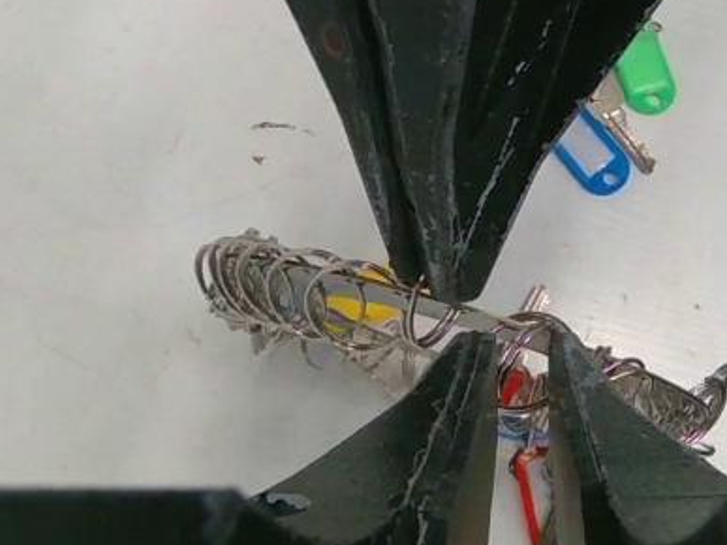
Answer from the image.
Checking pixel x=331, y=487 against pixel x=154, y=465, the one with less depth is pixel x=331, y=487.
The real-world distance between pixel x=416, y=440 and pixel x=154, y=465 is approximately 27 cm.
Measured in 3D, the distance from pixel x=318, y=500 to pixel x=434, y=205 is 7 cm.
